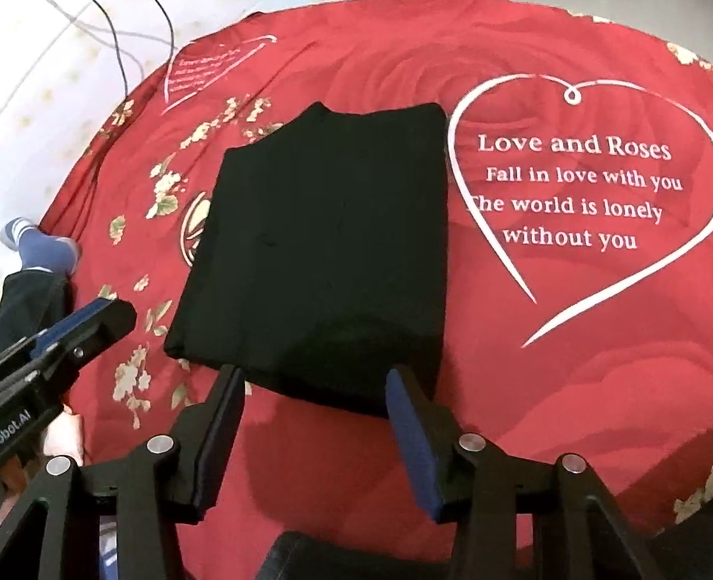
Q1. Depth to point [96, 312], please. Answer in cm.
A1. Approx. 13.7 cm

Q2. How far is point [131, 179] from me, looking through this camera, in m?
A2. Approx. 0.423 m

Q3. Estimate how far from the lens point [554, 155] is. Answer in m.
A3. Approx. 0.197 m

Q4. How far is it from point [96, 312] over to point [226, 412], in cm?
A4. Approx. 10.0 cm

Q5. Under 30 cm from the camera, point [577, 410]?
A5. Yes

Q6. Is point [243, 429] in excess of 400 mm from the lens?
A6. No

